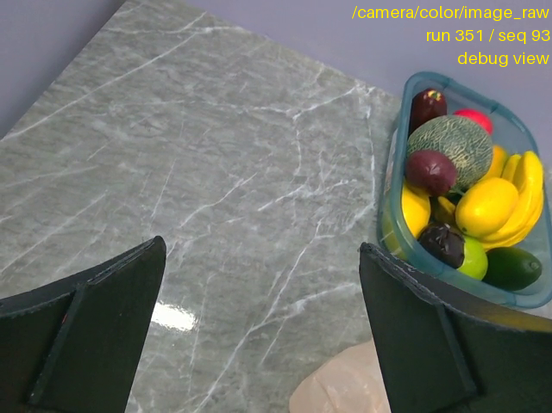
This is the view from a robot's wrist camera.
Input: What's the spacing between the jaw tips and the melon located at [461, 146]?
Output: 39.8 cm
